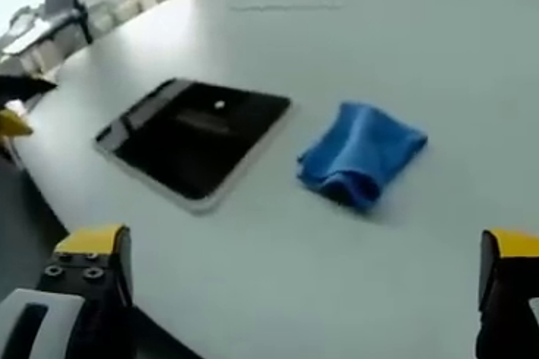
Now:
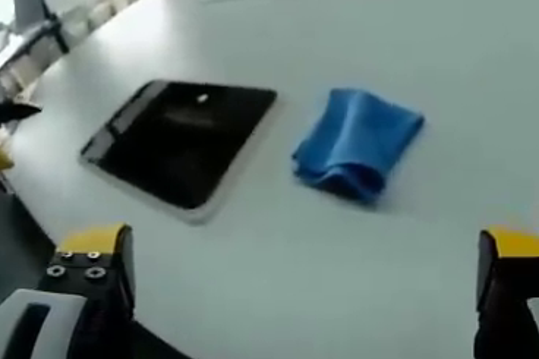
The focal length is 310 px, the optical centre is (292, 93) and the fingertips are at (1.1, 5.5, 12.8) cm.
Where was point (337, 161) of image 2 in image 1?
[340, 169]
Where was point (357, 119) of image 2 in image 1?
[362, 132]
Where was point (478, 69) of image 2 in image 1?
[486, 95]
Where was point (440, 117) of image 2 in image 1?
[443, 137]
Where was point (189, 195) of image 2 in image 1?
[197, 187]
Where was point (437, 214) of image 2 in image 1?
[430, 228]
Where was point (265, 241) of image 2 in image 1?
[264, 236]
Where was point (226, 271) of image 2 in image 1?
[224, 261]
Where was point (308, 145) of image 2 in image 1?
[314, 152]
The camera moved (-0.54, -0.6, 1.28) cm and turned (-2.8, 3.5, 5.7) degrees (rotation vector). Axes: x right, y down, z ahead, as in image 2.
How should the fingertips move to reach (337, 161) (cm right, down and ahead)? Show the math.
In image 1: (340, 169)
Lens distortion: small
With the camera's turn undone = (340, 169) rotated by (2.8, -3.5, -5.7) degrees = (327, 148)
Shift in y = 148 − 161 = -13 px
Pixels from centre = 148 − 93 = 55 px
Depth = (focal length × move down − pixels from centre × move ahead) ÷ shift = (310 × (-0.6) − 55 × 1.28) ÷ (-13) = (-186 − 70.4) ÷ (-13) = -256.4 ÷ (-13) = 19.7 cm
Right of the camera = (x − centre x) × depth ÷ focal length = (337 − 292) × 19.7 ÷ 310 = 2.9 cm
Down from the camera = (y − centre y) × depth ÷ focal length = (161 − 93) × 19.7 ÷ 310 = 4.3 cm
Offset = (right, down, depth) − fingertips = (2.9, 4.3, 19.7) − (1.1, 5.5, 12.8) = (1.8, -1.2, 6.9) cm
Would closing now pinch that exact spot? no
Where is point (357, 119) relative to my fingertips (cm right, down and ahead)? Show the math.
In image 1: (362, 132)
Lens distortion: too large to triangulate
Depth ≈ 23.9 cm
Right of the camera = (x − centre x) × depth ÷ focal length = (357 − 292) × 23.9 ÷ 310 = 5.0 cm
Down from the camera = (y − centre y) × depth ÷ focal length = (119 − 93) × 23.9 ÷ 310 = 2.0 cm
Offset = (right, down, depth) − fingertips = (5.0, 2.0, 23.9) − (1.1, 5.5, 12.8) = (3.9, -3.5, 11.1) cm
Would closing now pinch that exact spot? no
